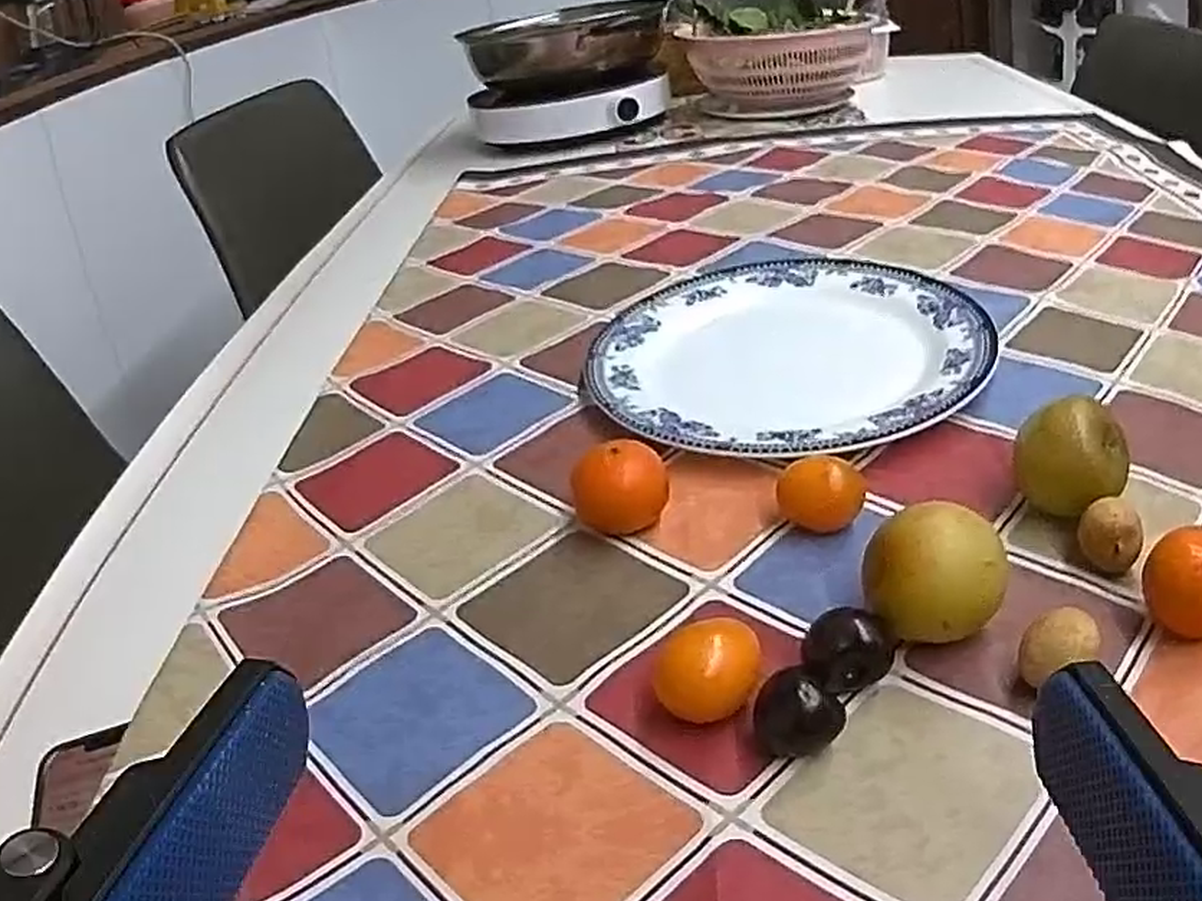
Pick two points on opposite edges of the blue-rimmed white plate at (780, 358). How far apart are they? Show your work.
Physical size ~ 21.8 cm
Edge pixels: (583, 377), (997, 337)
Apparent size = sqrt((997 - 583)**2 + (377 - 337)**2) = 416 px
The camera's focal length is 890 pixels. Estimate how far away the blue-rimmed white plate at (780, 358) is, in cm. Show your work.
Depth = focal length * physical size / apparent size = 890 * 21.8 / 416 = 46.6 cm
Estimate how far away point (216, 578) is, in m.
0.361
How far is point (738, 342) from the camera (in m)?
0.493
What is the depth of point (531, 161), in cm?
94.5
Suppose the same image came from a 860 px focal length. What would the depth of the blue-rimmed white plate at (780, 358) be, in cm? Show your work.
Depth = focal length * physical size / apparent size = 860 * 21.8 / 416 = 45.1 cm
